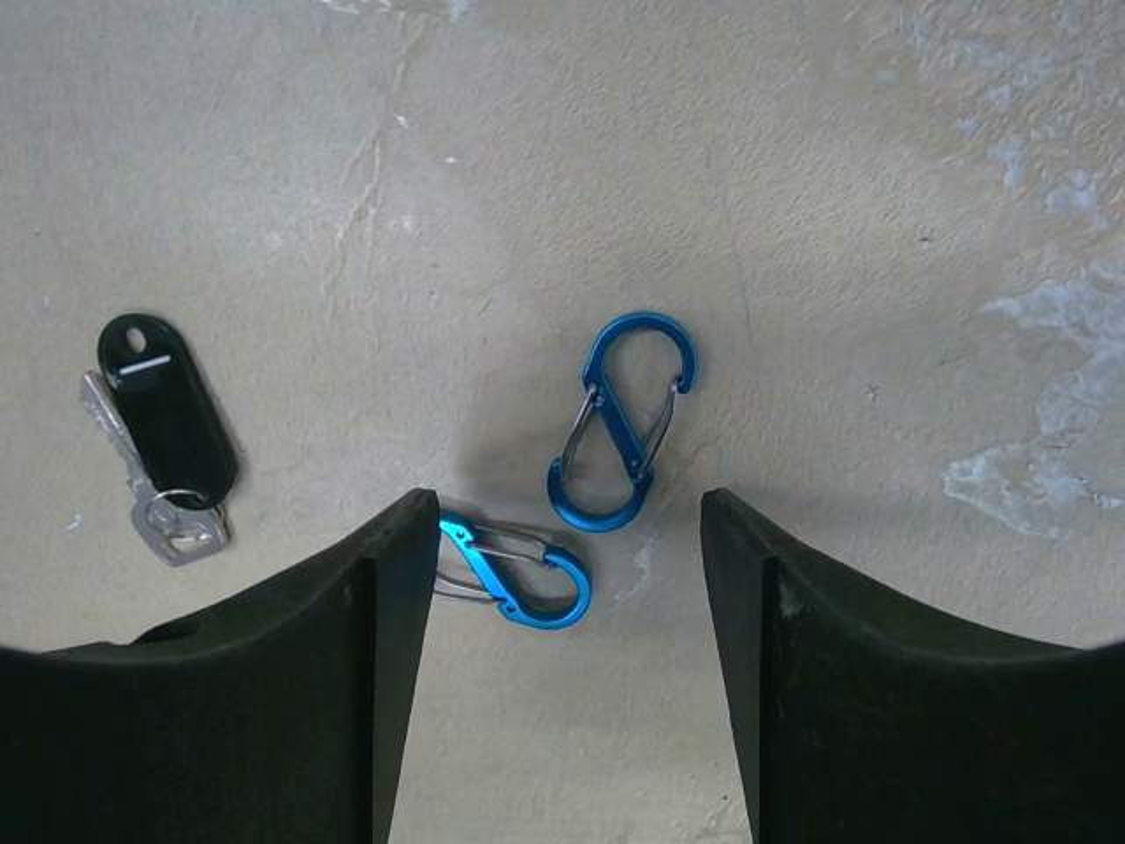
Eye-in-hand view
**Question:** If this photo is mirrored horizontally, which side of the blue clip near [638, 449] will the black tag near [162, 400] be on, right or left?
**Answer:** right

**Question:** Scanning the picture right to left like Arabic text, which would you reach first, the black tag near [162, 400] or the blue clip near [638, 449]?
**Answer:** the blue clip

